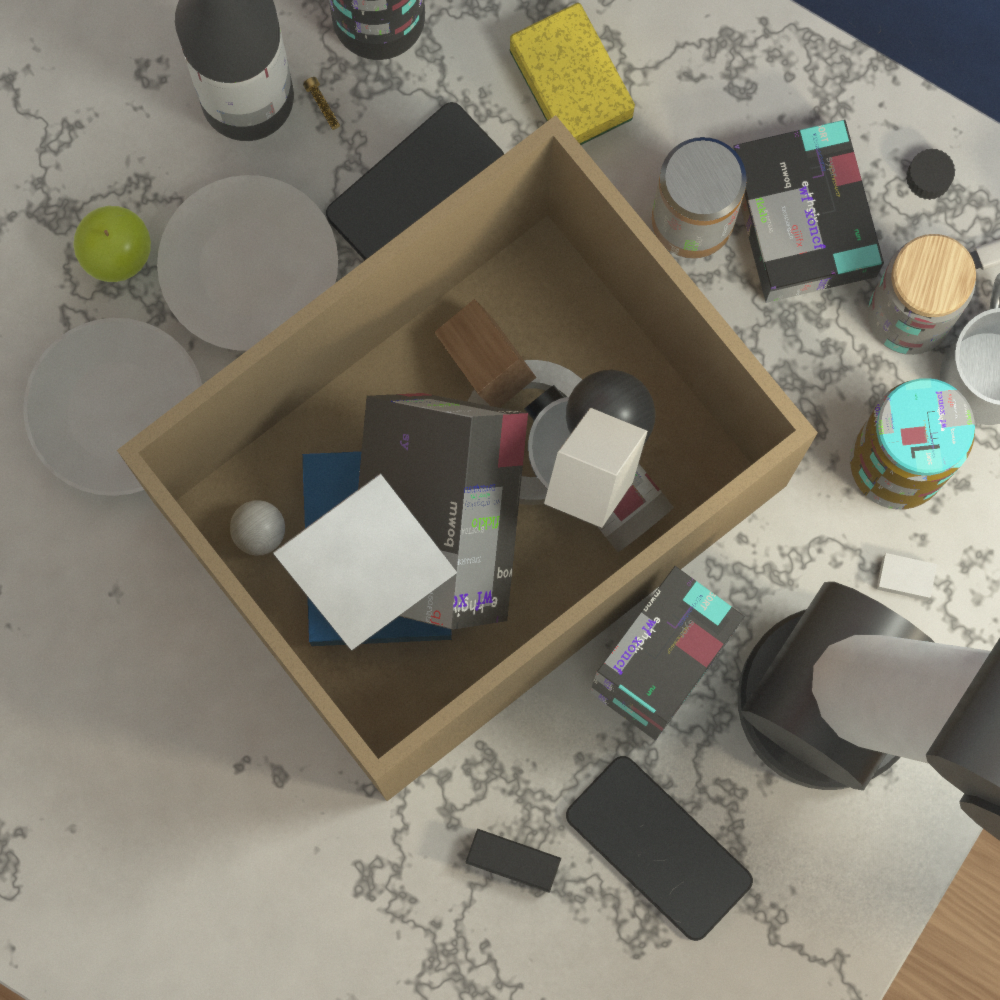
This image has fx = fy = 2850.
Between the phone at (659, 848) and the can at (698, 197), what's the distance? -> 0.50 m.
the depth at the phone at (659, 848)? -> 2.20 m.
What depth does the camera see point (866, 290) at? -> 2.28 m.
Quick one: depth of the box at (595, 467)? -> 2.03 m.
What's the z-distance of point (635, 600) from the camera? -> 2.19 m.
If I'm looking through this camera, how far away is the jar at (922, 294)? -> 2.14 m.
